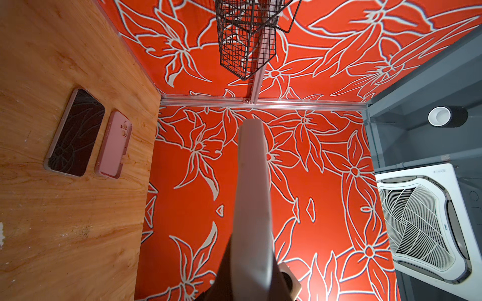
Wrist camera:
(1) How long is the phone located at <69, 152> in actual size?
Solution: About 14.6 centimetres
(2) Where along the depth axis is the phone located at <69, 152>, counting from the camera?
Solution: About 29.8 centimetres
